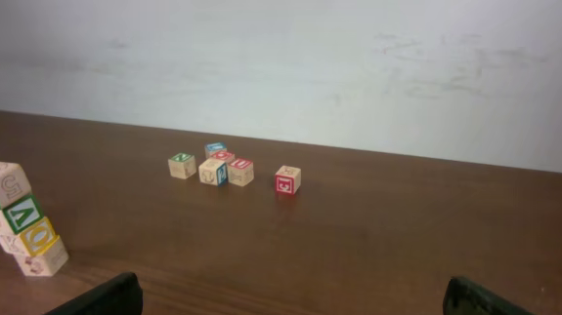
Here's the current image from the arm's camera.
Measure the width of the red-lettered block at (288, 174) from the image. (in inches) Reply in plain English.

That'd be about 1.5 in.

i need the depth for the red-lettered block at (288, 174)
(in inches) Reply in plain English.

Looks like 18.6 in.

